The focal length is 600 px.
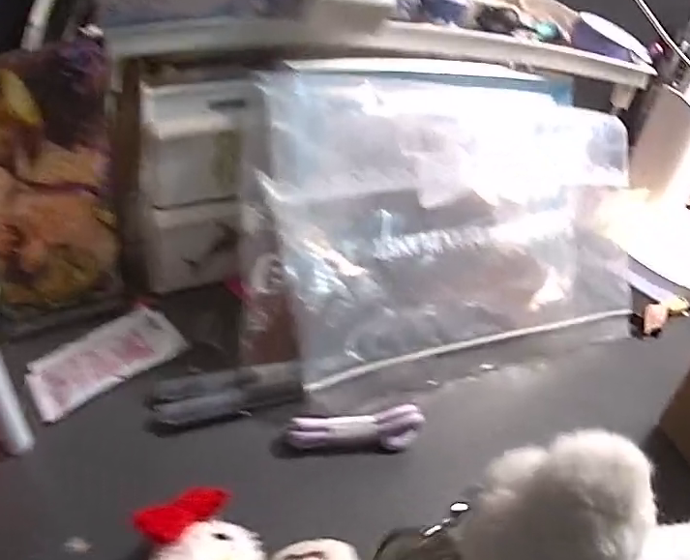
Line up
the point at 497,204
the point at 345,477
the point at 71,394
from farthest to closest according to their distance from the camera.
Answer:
the point at 497,204 → the point at 71,394 → the point at 345,477

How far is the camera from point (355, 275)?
0.915 feet

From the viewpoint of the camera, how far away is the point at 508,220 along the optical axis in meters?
0.317

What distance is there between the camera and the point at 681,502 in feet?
0.807

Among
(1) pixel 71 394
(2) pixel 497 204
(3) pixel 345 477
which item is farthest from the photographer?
(2) pixel 497 204

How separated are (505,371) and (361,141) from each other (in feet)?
0.484

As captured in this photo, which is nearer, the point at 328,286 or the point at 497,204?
the point at 328,286

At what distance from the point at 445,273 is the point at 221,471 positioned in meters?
0.146

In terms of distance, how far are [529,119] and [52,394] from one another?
29.3 centimetres

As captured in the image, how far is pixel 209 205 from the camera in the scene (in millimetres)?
328

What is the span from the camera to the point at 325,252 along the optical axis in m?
0.273

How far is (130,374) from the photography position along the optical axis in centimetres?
28.9

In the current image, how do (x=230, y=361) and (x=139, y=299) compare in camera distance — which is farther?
(x=139, y=299)

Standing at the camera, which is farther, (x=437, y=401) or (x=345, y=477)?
(x=437, y=401)

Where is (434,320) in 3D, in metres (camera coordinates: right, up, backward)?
(0.045, -0.021, -0.299)

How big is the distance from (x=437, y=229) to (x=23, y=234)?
222 millimetres

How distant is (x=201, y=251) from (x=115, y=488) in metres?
0.149

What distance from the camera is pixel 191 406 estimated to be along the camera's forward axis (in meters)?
0.268

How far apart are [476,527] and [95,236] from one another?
25.6cm

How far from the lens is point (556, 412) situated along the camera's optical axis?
0.960 ft

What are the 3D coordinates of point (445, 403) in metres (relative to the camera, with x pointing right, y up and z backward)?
(0.051, -0.062, -0.292)

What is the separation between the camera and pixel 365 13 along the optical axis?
27.3 cm

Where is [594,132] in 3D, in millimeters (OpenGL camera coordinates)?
(145, 98, -337)
